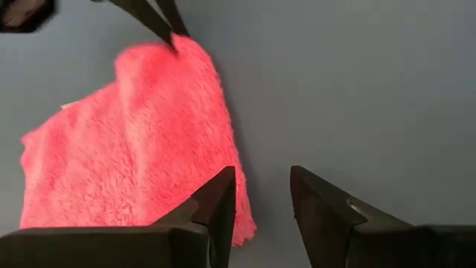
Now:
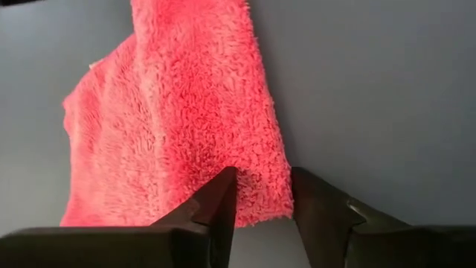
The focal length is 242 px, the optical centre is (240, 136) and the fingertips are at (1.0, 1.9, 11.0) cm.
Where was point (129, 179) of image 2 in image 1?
[92, 215]
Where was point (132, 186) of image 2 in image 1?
[95, 222]
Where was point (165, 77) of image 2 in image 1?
[151, 122]
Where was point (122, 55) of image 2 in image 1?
[100, 101]
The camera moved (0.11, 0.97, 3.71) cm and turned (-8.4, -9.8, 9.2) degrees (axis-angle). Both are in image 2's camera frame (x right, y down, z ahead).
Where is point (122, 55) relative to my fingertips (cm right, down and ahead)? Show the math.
In image 1: (100, 101)
Lens distortion: small
Corrected for the turn = (100, 101) rotated by (8.4, 9.8, -9.2) degrees = (142, 87)
Shift in y = 87 - 55 = 32 px
Pixels from centre = 87 - 136 = -49 px
Depth = (focal length * move down - pixels from centre * move ahead) / shift = (242 * 0.97 - (-49) * 3.71) / 32 = (234.74 - (-181.79)) / 32 = 416.53 / 32 = 13.0 cm
Right of the camera = (x - centre x) * depth / focal length = (122 - 240) * 13.0 / 242 = -6.3 cm
Down from the camera = (y - centre y) * depth / focal length = (55 - 136) * 13.0 / 242 = -4.4 cm
From the fingertips = (right, down, depth) - fingertips = (-6.3, -4.4, 13.0) - (1.0, 1.9, 11.0) = (-7.3, -6.3, 2.0) cm
Between the fingers? no
